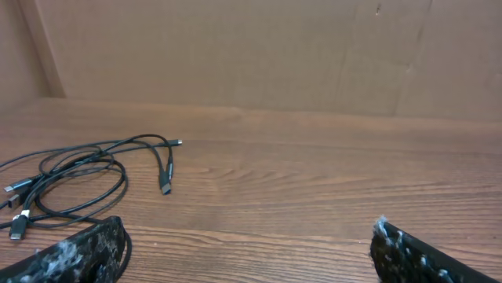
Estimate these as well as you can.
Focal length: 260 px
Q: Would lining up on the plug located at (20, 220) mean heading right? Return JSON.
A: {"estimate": false}
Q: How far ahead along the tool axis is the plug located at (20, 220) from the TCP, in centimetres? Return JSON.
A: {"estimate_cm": 14.6}
